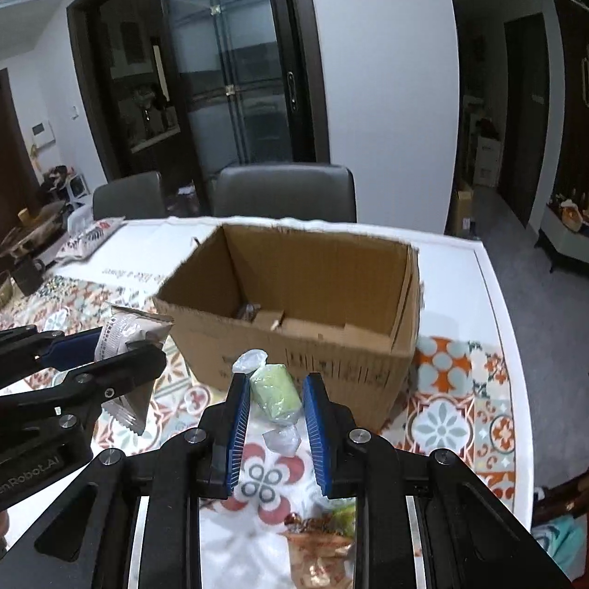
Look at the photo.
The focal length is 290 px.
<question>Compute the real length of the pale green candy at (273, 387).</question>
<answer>Around 2.6 centimeters long.</answer>
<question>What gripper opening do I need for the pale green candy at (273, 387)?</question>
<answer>I'd put it at 1.7 centimeters.</answer>
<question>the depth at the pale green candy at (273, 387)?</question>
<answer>That's 11.5 centimeters.</answer>
